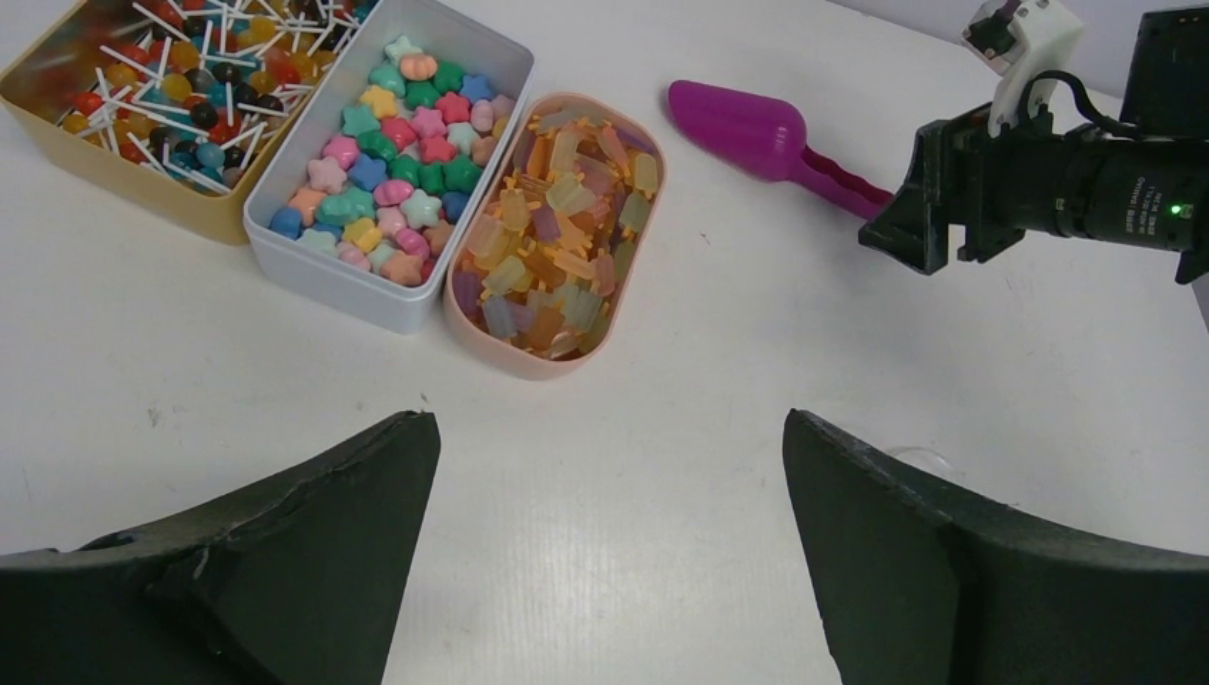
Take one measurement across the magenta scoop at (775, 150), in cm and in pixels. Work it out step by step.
Actual size ≈ 5.6 cm
Opposite edges: (762, 177), (796, 110)
Size in the image = √((796 − 762)² + (177 − 110)²) = 75 px
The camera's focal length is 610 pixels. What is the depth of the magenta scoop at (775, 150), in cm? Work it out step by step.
Distance = focal length × actual size ÷ size in the image = 610 × 5.6 ÷ 75 = 45.5 cm
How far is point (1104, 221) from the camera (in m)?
0.338
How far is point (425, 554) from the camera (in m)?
0.333
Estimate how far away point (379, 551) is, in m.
0.115
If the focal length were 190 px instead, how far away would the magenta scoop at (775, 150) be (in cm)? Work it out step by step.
Distance = focal length × actual size ÷ size in the image = 190 × 5.6 ÷ 75 = 14.2 cm
